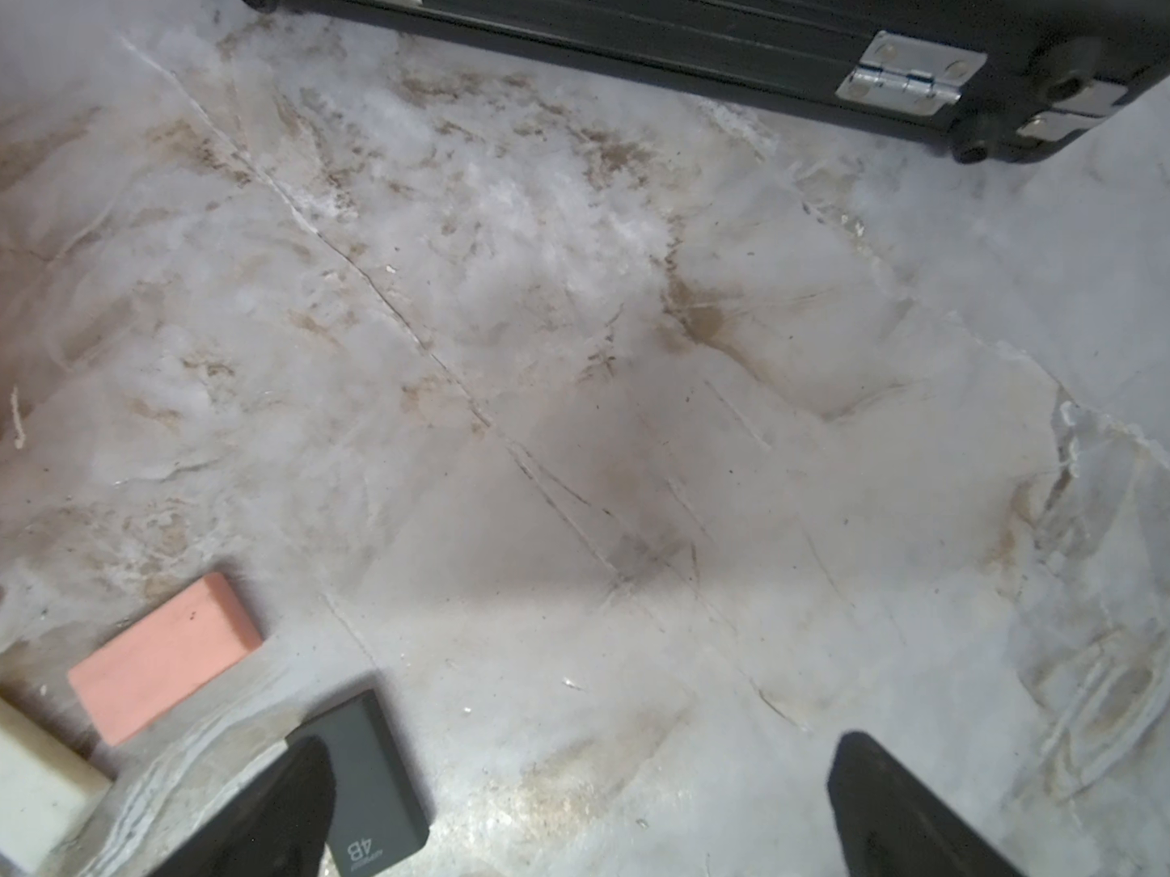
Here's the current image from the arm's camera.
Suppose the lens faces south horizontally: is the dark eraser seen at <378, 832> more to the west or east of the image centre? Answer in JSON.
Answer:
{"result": "east"}
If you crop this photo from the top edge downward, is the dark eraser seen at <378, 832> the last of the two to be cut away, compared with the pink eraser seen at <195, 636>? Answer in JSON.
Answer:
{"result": "yes"}
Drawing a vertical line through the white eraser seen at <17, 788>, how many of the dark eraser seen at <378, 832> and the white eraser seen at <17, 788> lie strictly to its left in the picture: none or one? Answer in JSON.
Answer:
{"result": "none"}
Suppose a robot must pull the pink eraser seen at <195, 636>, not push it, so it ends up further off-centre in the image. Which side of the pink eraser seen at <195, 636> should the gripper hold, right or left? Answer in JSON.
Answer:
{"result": "left"}
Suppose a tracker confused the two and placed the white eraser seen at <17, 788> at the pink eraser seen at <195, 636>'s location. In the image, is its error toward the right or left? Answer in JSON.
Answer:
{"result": "right"}
